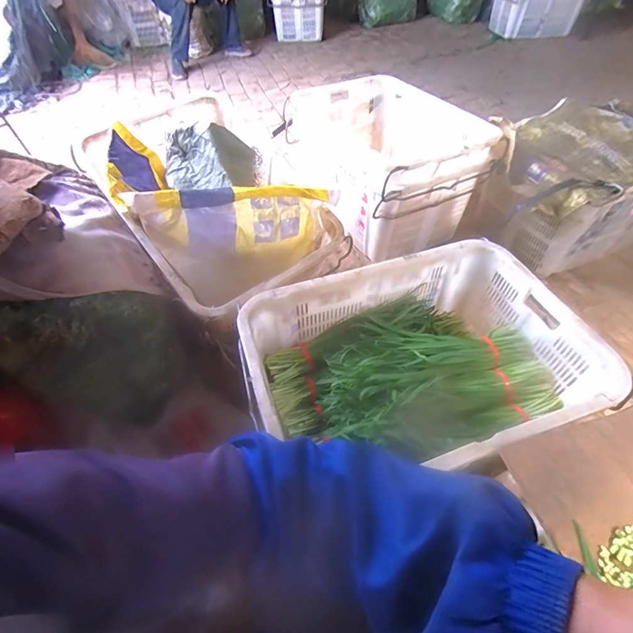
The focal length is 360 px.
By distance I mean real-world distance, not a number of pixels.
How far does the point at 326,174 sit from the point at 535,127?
856 millimetres

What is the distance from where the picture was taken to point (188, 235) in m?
0.895

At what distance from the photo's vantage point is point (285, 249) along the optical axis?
1.036 metres

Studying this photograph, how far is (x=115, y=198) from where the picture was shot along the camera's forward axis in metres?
0.886

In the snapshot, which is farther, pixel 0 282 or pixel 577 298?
pixel 577 298

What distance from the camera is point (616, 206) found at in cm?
111.3

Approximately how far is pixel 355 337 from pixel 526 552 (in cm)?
68.4

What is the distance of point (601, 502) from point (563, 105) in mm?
1314

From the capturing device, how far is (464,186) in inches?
48.14

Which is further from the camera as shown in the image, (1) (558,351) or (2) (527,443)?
(1) (558,351)

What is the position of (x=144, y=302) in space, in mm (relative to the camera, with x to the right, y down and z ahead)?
(-382, -30, 814)

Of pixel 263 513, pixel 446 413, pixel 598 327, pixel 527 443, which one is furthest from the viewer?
pixel 598 327

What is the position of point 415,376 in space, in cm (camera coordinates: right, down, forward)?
(21.5, 13.0, 79.1)

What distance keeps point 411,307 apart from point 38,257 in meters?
0.783

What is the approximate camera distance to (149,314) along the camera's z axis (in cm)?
84.0

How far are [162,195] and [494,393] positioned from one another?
0.856 m

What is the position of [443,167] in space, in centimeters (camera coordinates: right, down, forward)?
(38.7, -45.5, 110.6)

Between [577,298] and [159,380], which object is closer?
[159,380]

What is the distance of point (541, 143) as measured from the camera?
1214mm

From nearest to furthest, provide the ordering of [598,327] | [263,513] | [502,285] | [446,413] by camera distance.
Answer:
[263,513] → [446,413] → [502,285] → [598,327]

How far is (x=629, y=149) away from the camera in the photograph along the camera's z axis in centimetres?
113.5

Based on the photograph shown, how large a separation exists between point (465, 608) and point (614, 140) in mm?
1496

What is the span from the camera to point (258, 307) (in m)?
0.802
